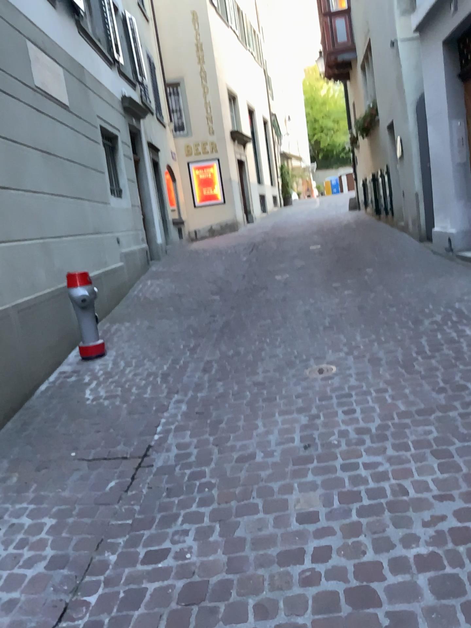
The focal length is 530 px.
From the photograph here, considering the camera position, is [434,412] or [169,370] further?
[169,370]

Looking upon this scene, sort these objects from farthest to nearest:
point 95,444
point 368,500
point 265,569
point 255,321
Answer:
point 255,321
point 95,444
point 368,500
point 265,569

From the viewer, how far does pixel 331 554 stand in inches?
71.0

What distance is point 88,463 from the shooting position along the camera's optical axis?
281 centimetres

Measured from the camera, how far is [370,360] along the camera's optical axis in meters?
3.52

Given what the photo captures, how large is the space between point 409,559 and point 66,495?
1.60 metres

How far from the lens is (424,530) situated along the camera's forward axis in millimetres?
1828

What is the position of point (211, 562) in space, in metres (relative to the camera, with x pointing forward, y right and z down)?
(1.91, -0.08, 0.93)

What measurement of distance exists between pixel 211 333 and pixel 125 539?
267 cm

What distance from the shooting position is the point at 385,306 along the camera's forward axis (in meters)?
4.51

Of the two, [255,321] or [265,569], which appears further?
[255,321]

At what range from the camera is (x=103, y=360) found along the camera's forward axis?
4.46 meters

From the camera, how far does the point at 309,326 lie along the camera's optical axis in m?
4.52

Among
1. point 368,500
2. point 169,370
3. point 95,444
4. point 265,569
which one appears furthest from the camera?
point 169,370

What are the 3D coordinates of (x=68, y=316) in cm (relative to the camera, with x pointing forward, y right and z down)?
(484, -153, 9)

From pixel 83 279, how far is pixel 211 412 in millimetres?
2039

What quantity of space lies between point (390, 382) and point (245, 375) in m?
1.01

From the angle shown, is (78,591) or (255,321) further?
(255,321)

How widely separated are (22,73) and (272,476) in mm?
4194

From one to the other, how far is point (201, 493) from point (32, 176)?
3.43 meters

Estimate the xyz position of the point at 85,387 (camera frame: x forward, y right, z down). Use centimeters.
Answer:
(394, -111, 60)

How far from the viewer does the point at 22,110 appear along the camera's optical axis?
15.0ft

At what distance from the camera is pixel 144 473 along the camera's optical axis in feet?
8.57
